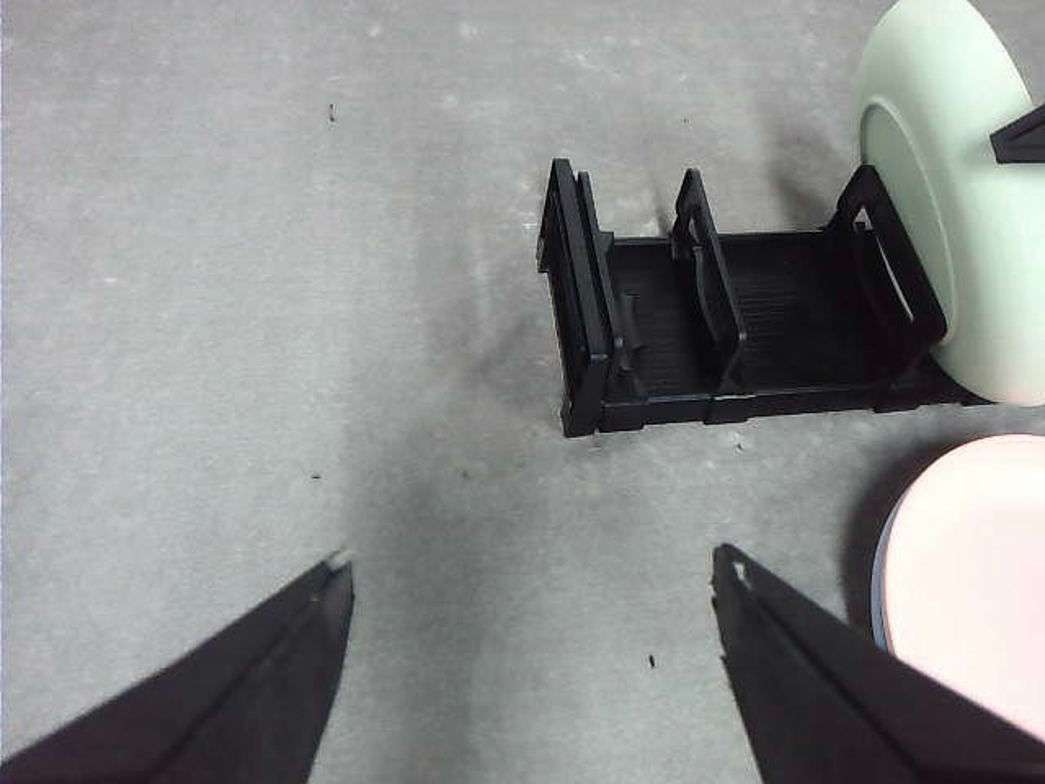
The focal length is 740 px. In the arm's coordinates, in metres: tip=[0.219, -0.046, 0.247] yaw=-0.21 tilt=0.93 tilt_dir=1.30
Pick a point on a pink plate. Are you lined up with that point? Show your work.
Pink plate: at (978, 572)
Spot straight below the gripper: (494, 752)
Gap right in the image ≈ 0.235 m
Gap up in the image ≈ 0.080 m
Image right, in the arm's axes = (cos(yaw), sin(yaw)) = (cos(-0.21), sin(-0.21)) = (0.978, -0.208)
Image up, in the arm's axes = (-sin(yaw), cos(yaw)) = (0.208, 0.978)
Move = gap right · image right + gap up · image up = 0.235 · (0.978, -0.208) + 0.080 · (0.208, 0.978) = (0.246, 0.029) m
New position = tip + move = (0.219, -0.046) + (0.246, 0.029) = (0.465, -0.017) m
Length of the move = √(0.246² + 0.029²) = 0.248 m
Lined up (within 0.02 m)? 0.248 ≥ 0.02, so no
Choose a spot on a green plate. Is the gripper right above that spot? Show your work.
Green plate: at (965, 214)
Spot straight below the gripper: (494, 752)
Gap right in the image ≈ 0.176 m
Gap up in the image ≈ 0.176 m
Image right, in the arm's axes = (cos(yaw), sin(yaw)) = (cos(-0.21), sin(-0.21)) = (0.978, -0.208)
Image up, in the arm's axes = (-sin(yaw), cos(yaw)) = (0.208, 0.978)
Move = gap right · image right + gap up · image up = 0.176 · (0.978, -0.208) + 0.176 · (0.208, 0.978) = (0.209, 0.136) m
New position = tip + move = (0.219, -0.046) + (0.209, 0.136) = (0.428, 0.090) m
Length of the move = √(0.209² + 0.136²) = 0.249 m
Lined up (within 0.02 m)? 0.249 ≥ 0.02, so no
